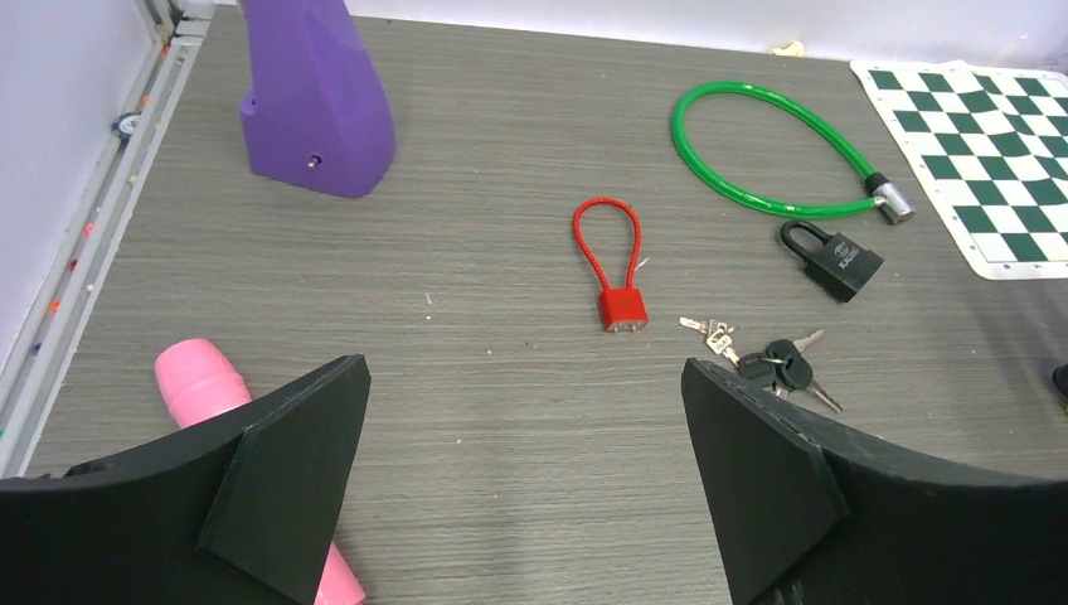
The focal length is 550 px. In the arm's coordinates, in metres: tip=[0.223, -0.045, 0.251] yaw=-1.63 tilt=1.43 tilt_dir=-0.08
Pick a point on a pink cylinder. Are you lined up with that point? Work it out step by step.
Pink cylinder: at (202, 383)
Where the gripper would land, going straight down: (481, 528)
Offset right in the picture ≈ -0.182 m
Offset up in the picture ≈ 0.074 m
Picture right, in the arm's axes = (cos(yaw), sin(yaw)) = (cos(-1.63), sin(-1.63)) = (-0.059, -0.998)
Picture up, in the arm's axes = (-sin(yaw), cos(yaw)) = (0.998, -0.059)
Move = offset right · picture right + offset up · picture up = -0.182 · (-0.059, -0.998) + 0.074 · (0.998, -0.059) = (0.085, 0.177) m
Goal = tip + move = (0.223, -0.045) + (0.085, 0.177) = (0.308, 0.132) m
Distance to move = √(0.085² + 0.177²) = 0.196 m
Lined up (within 0.02 m)? 0.196 ≥ 0.02, so no
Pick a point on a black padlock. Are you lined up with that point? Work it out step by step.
Black padlock: at (843, 265)
Where the gripper would land, going straight down: (481, 528)
Offset right in the picture ≈ 0.310 m
Offset up in the picture ≈ 0.220 m
Picture right, in the arm's axes = (cos(yaw), sin(yaw)) = (cos(-1.63), sin(-1.63)) = (-0.059, -0.998)
Picture up, in the arm's axes = (-sin(yaw), cos(yaw)) = (0.998, -0.059)
Move = offset right · picture right + offset up · picture up = 0.310 · (-0.059, -0.998) + 0.220 · (0.998, -0.059) = (0.201, -0.322) m
Goal = tip + move = (0.223, -0.045) + (0.201, -0.322) = (0.424, -0.367) m
Distance to move = √(0.201² + (-0.322)²) = 0.380 m
Lined up (within 0.02 m)? 0.380 ≥ 0.02, so no
